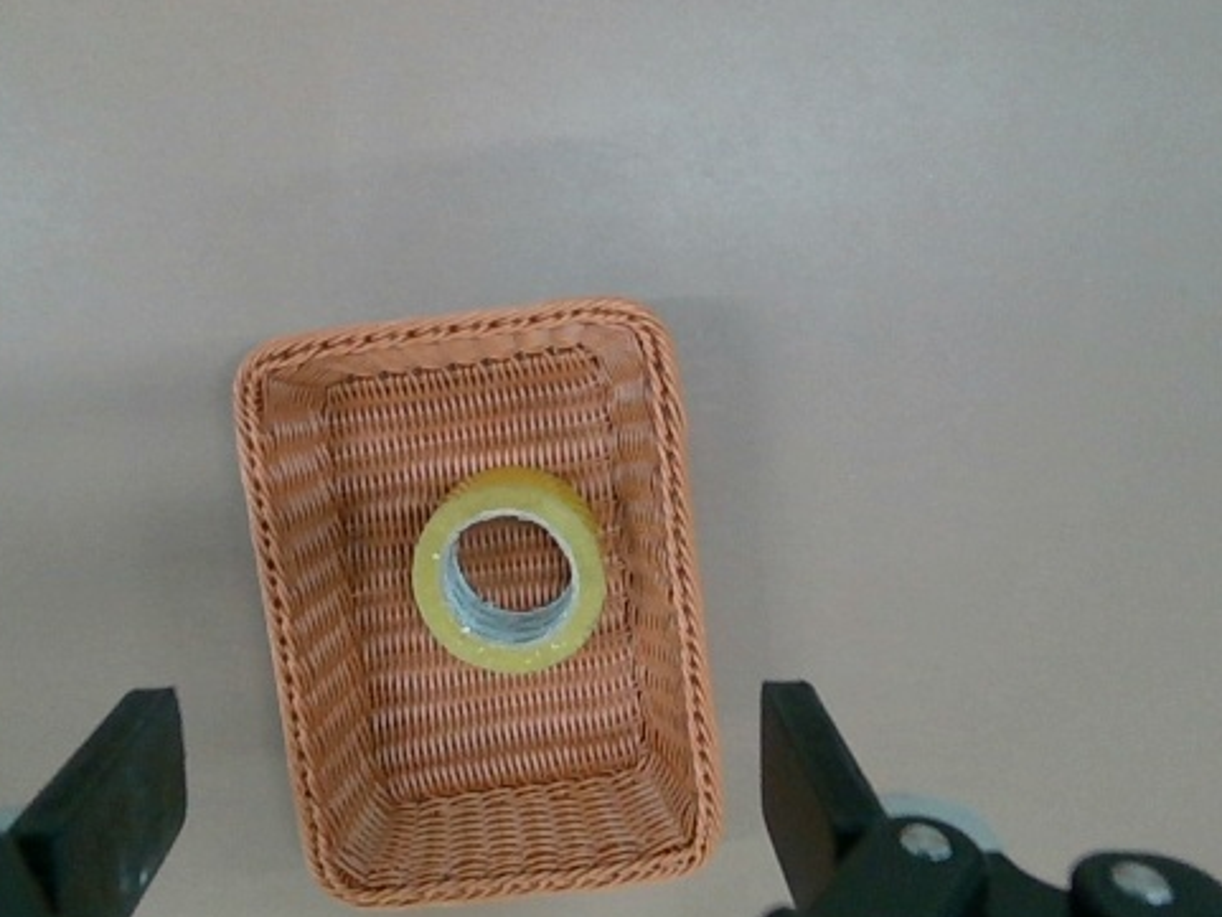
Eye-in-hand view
### Which is longer when measured in real life, the tape or the basket near (456,783)?
The basket.

### On screen, must the tape move down or up to reach the basket near (456,783)?
Down.

